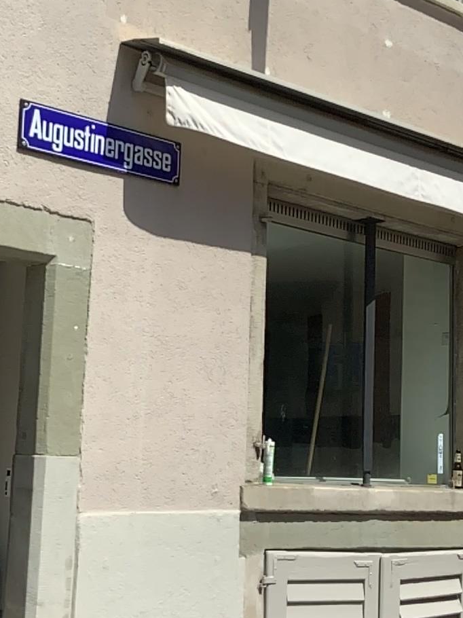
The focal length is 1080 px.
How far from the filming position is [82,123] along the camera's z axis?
4.70 m

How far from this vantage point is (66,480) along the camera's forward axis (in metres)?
4.57

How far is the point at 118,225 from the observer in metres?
4.86

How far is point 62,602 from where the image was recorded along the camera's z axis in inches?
178

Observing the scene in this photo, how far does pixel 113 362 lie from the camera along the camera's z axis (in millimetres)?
4800
